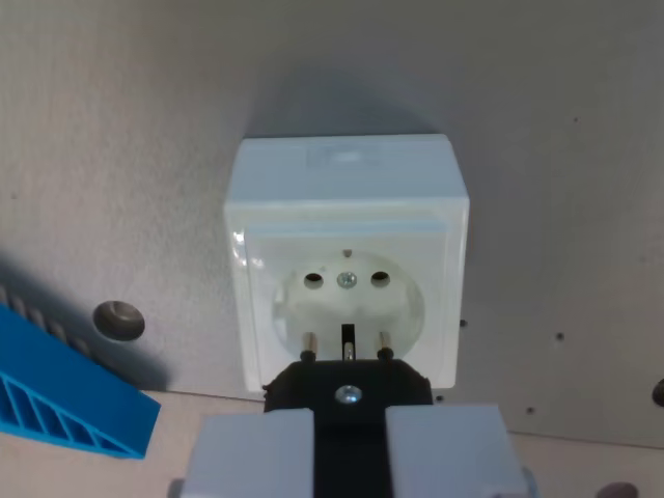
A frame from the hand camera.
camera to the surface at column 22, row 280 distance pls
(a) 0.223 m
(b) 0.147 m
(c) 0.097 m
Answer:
a
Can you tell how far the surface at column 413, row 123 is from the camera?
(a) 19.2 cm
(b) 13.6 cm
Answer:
a
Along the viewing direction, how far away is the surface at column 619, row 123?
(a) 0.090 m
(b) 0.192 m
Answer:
b
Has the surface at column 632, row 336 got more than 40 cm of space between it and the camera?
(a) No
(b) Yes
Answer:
a
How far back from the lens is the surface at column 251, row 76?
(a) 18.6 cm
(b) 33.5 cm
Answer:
a
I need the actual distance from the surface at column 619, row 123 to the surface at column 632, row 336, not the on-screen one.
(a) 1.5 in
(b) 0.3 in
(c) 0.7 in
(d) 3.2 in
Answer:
d
